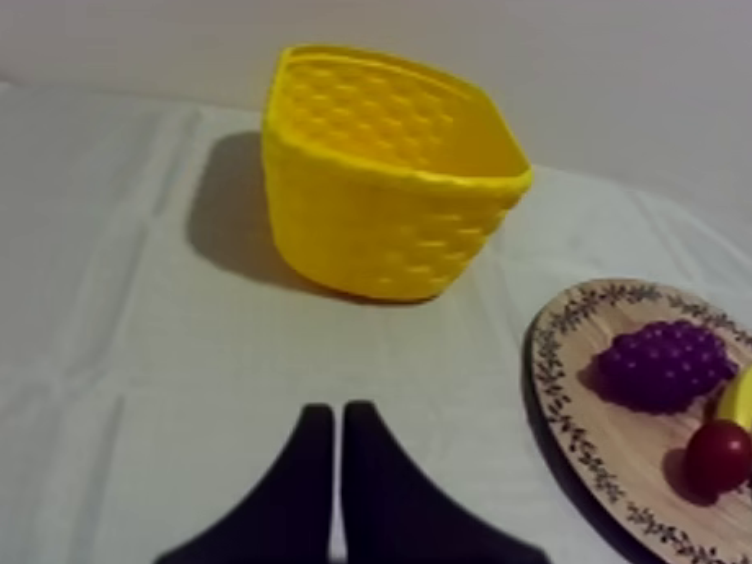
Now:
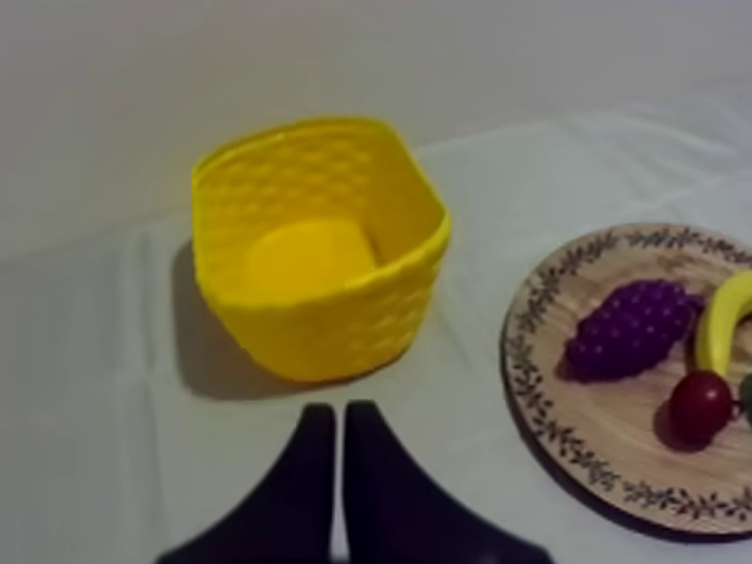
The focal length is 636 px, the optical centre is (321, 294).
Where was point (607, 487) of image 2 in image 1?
[611, 499]
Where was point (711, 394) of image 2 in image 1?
[735, 445]
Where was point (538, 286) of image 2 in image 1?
[577, 299]
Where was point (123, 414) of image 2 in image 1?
[108, 242]
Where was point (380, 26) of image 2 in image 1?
[502, 22]
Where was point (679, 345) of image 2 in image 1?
[700, 403]
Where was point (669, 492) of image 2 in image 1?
[671, 529]
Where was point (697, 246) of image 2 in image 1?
[731, 332]
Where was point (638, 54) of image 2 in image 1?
[715, 163]
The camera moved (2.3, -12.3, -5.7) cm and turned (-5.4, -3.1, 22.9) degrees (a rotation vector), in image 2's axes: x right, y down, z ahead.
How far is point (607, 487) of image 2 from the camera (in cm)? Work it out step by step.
Same point in image 1: (611, 499)
Lens distortion: too large to triangulate
Estimated depth ≈ 39.2 cm
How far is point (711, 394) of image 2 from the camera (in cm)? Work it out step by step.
Same point in image 1: (735, 445)
Lens distortion: too large to triangulate
Estimated depth ≈ 38.8 cm
